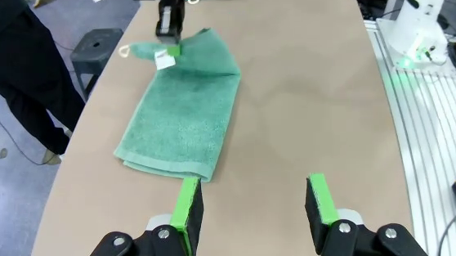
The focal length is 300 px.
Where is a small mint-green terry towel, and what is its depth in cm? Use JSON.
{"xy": [176, 132], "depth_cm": 49.5}
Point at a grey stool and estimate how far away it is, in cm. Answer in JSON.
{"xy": [90, 56], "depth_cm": 131.1}
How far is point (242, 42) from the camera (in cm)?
64.2
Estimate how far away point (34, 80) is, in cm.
79.6
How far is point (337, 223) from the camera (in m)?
0.103
